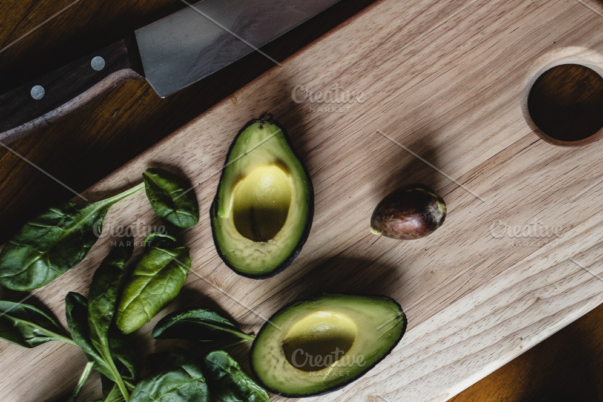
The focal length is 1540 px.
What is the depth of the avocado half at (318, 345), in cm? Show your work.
Edges: (250, 359), (407, 320)
True size ≈ 8.5 cm
Apparent size = √((407 − 250)² + (359 − 320)²) = 162 px
Distance from the camera = focal length × true size ÷ apparent size = 1540 × 8.5 ÷ 162 = 80.8 cm
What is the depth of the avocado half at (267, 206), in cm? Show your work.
Edges: (282, 128), (237, 273)
True size ≈ 8.0 cm
Apparent size = √((282 − 237)² + (273 − 128)²) = 152 px
Distance from the camera = focal length × true size ÷ apparent size = 1540 × 8.0 ÷ 152 = 81.1 cm
